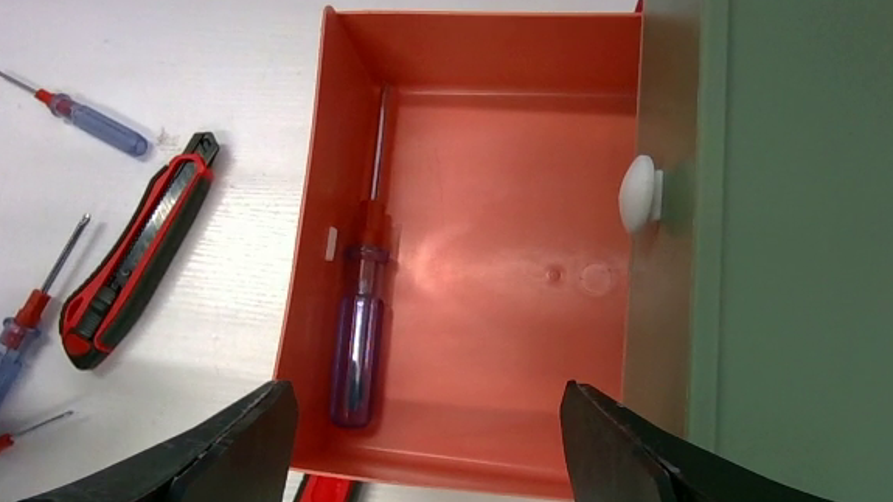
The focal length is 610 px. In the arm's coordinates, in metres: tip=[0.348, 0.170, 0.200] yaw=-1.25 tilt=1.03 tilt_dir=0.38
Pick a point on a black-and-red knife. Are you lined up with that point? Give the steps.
Black-and-red knife: pixel (143, 252)
Going straight down, the gripper lands at: (458, 405)
Offset right in the picture ≈ -0.192 m
Offset up in the picture ≈ 0.092 m
Picture right, in the arm's axes = (cos(yaw), sin(yaw)) = (cos(-1.25), sin(-1.25)) = (0.315, -0.949)
Picture up, in the arm's axes = (-sin(yaw), cos(yaw)) = (0.949, 0.315)
Move = offset right × picture right + offset up × picture up = -0.192 × (0.315, -0.949) + 0.092 × (0.949, 0.315) = (0.027, 0.211) m
Target = tip + move = (0.348, 0.170) + (0.027, 0.211) = (0.375, 0.381) m
Distance to move = √(0.027² + 0.211²) = 0.213 m
Lined up (within 0.02 m)? 0.213 ≥ 0.02, so no
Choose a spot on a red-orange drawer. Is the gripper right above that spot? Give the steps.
Red-orange drawer: pixel (469, 48)
Going straight down, the gripper lands at: (458, 405)
Offset right in the picture ≈ 0.008 m
Offset up in the picture ≈ 0.149 m
Picture right, in the arm's axes = (cos(yaw), sin(yaw)) = (cos(-1.25), sin(-1.25)) = (0.315, -0.949)
Picture up, in the arm's axes = (-sin(yaw), cos(yaw)) = (0.949, 0.315)
Move = offset right × picture right + offset up × picture up = 0.008 × (0.315, -0.949) + 0.149 × (0.949, 0.315) = (0.144, 0.039) m
Target = tip + move = (0.348, 0.170) + (0.144, 0.039) = (0.492, 0.209) m
Distance to move = √(0.144² + 0.039²) = 0.149 m
Lined up (within 0.02 m)? 0.149 ≥ 0.02, so no
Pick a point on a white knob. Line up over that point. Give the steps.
White knob: pixel (639, 193)
Going straight down, the gripper lands at: (458, 405)
Offset right in the picture ≈ 0.056 m
Offset up in the picture ≈ 0.053 m
Picture right, in the arm's axes = (cos(yaw), sin(yaw)) = (cos(-1.25), sin(-1.25)) = (0.315, -0.949)
Picture up, in the arm's axes = (-sin(yaw), cos(yaw)) = (0.949, 0.315)
Move = offset right × picture right + offset up × picture up = 0.056 × (0.315, -0.949) + 0.053 × (0.949, 0.315) = (0.068, -0.036) m
Target = tip + move = (0.348, 0.170) + (0.068, -0.036) = (0.416, 0.134) m
Distance to move = √(0.068² + (-0.036)²) = 0.077 m
Lined up to begin with (within 0.02 m)? 0.077 ≥ 0.02, so no
